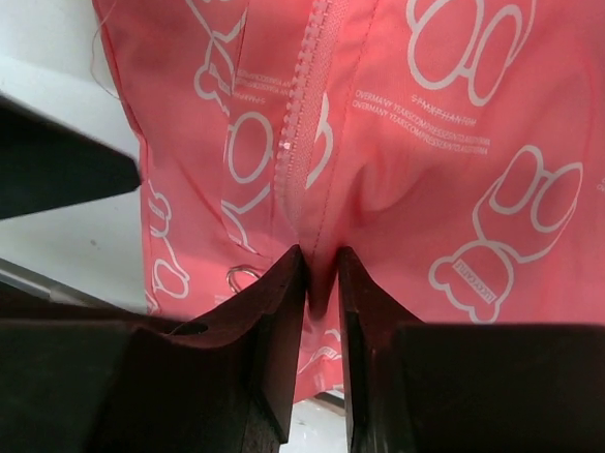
Input: how far the jacket at (462, 113) from gripper fingers
Tell me briefly.
Output: Distance from the fingertips to the jacket at (462, 113): 2.7 in.
Input: remaining gripper advance to the zipper teeth at (298, 91)? Use a full sentence.
Output: Along the tool axis, the zipper teeth at (298, 91) sits beyond the tool tip by 0.7 in.
Input: Is my end effector aligned on the zipper teeth at (298, 91) inside 1.2 in?
Output: Nope.
